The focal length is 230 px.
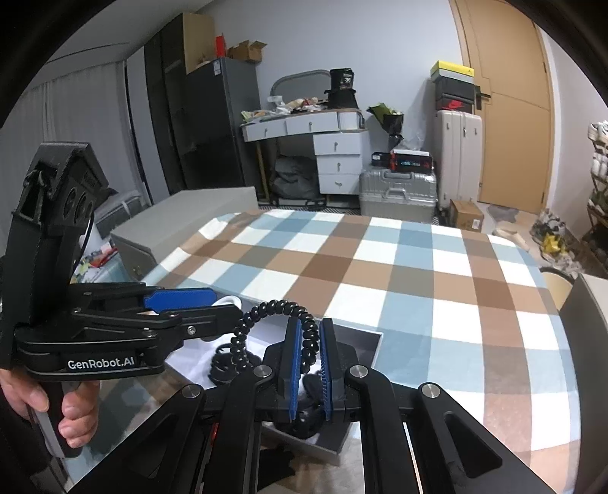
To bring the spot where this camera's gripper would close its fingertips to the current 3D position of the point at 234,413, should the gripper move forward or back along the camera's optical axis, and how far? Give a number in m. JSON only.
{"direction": "back", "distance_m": 0.072}

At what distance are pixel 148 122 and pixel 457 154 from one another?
3.142 m

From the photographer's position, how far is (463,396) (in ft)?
0.517

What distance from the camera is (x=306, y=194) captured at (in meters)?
1.844

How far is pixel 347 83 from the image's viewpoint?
4.022 feet

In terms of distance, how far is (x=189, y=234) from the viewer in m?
0.479

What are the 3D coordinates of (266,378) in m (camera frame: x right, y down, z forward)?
(-0.016, 0.040, 0.075)

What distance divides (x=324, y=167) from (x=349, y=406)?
1714 mm

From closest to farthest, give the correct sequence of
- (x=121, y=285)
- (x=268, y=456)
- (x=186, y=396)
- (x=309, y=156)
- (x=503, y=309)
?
(x=186, y=396)
(x=268, y=456)
(x=121, y=285)
(x=503, y=309)
(x=309, y=156)

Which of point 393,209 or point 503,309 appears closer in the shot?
point 503,309

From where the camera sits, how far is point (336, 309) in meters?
0.279

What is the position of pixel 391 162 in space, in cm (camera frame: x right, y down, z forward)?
(46.7, -58.7, 120.8)

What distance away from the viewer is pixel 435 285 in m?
0.290

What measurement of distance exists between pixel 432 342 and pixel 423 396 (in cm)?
18.5

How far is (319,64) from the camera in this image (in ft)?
4.808

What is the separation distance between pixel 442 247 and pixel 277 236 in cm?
31.1

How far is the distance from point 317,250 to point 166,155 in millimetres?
2711

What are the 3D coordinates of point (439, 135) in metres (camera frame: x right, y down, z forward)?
(0.847, -0.846, 1.208)

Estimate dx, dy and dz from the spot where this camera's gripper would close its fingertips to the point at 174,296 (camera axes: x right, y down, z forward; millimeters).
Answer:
(-105, -12, 27)

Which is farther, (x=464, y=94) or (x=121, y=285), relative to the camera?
(x=464, y=94)

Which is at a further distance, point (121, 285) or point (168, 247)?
point (168, 247)

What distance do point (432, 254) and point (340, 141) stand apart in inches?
53.83

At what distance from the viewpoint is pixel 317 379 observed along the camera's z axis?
16.0 cm

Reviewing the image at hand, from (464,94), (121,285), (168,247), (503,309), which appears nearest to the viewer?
(121,285)

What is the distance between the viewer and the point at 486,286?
268 mm

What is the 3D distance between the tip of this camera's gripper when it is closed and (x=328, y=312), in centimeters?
15.0

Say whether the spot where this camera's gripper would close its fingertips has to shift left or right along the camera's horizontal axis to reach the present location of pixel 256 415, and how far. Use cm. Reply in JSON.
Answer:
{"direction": "left", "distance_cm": 1.9}
